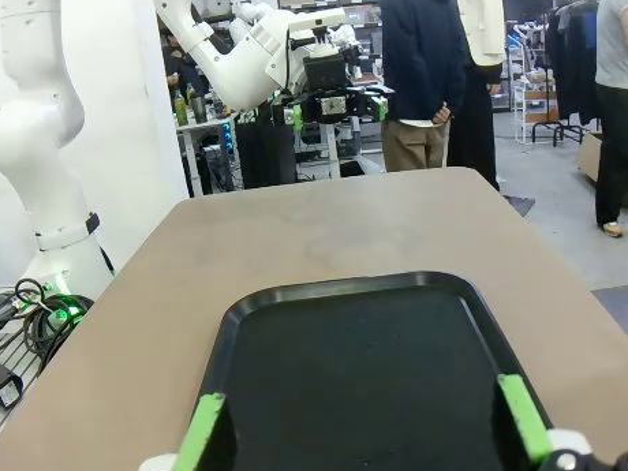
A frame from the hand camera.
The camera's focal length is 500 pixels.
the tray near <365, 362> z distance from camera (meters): 0.41
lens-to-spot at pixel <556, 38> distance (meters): 3.75
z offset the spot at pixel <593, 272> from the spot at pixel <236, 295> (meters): 1.62
